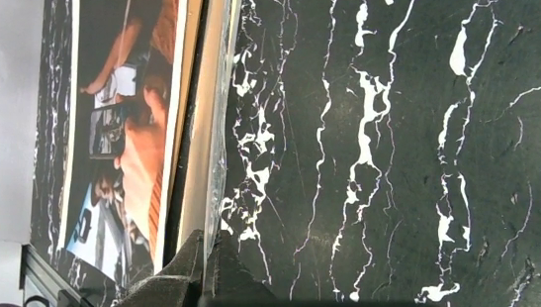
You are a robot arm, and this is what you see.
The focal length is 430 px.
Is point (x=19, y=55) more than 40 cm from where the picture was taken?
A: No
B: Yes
B
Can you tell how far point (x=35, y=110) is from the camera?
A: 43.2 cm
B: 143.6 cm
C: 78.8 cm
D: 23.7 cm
C
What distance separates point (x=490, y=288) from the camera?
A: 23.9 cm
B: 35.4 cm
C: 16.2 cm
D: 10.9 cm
A
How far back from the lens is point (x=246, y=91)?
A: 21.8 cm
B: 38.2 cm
B
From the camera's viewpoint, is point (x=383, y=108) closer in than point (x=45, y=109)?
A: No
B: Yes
B
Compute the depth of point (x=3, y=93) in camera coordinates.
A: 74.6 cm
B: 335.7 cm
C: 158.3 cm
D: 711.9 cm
A
